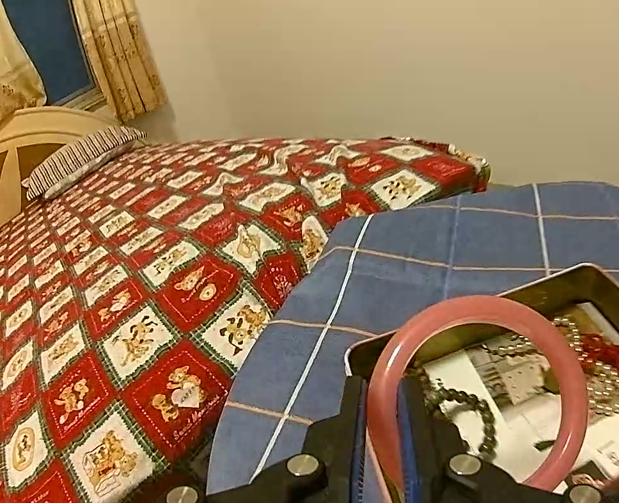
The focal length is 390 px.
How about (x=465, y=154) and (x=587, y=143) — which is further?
(x=587, y=143)

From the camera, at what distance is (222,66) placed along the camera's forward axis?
2234 millimetres

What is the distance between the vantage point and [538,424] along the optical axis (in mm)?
199

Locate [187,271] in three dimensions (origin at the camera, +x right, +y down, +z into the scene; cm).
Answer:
(-15.1, 2.2, 46.8)

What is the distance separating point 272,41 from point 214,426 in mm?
1986

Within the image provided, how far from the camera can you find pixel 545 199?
0.392 meters

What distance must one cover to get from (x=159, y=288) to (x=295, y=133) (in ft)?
5.954

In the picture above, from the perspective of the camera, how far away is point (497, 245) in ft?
1.165

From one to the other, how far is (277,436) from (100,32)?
7.347 feet

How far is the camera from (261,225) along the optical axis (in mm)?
511

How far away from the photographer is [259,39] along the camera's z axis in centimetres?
189.7

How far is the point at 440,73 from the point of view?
1.362m

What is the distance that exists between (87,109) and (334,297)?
2.118 metres

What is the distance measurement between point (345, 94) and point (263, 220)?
4.682 ft

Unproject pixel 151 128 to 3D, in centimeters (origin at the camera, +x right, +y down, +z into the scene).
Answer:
(-95.8, -73.5, 214.2)

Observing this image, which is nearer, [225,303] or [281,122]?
[225,303]

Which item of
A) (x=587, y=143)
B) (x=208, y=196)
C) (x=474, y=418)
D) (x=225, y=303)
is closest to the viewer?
(x=474, y=418)

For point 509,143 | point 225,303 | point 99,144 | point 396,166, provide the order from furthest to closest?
point 99,144, point 509,143, point 396,166, point 225,303

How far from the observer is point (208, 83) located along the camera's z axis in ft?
7.552

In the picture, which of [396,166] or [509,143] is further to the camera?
[509,143]

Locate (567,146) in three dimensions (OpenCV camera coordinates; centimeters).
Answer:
(89.9, -40.1, 115.3)

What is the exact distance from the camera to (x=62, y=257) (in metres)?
0.743

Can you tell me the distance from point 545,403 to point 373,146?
593 millimetres
